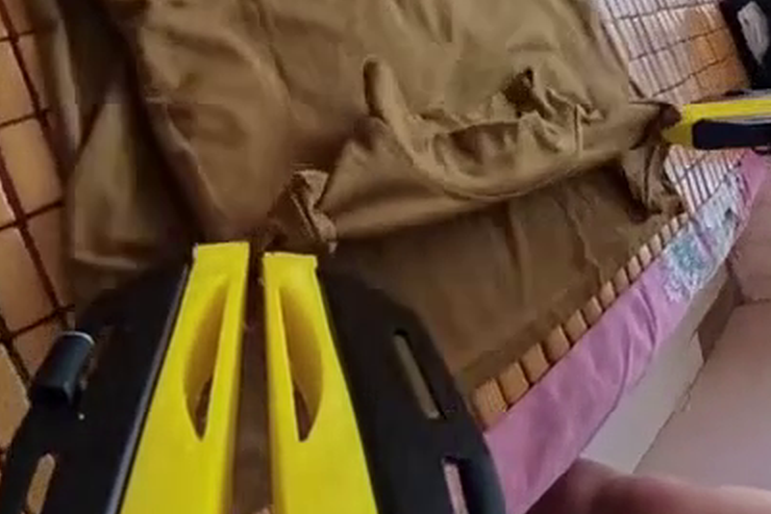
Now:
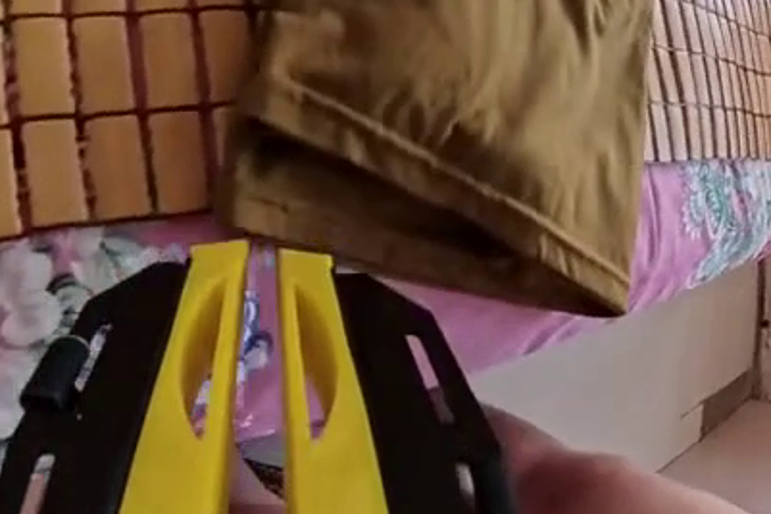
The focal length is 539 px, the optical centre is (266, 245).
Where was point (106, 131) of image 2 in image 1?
hidden
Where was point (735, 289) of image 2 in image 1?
hidden
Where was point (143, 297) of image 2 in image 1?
on the gripper
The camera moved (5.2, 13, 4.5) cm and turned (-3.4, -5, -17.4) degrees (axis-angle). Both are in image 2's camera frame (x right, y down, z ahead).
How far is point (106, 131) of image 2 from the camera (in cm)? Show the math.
In image 1: hidden, so can't triangulate
Estimated depth ≈ 16.6 cm
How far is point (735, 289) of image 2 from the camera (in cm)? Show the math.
In image 1: hidden, so can't triangulate
Estimated depth ≈ 112.8 cm
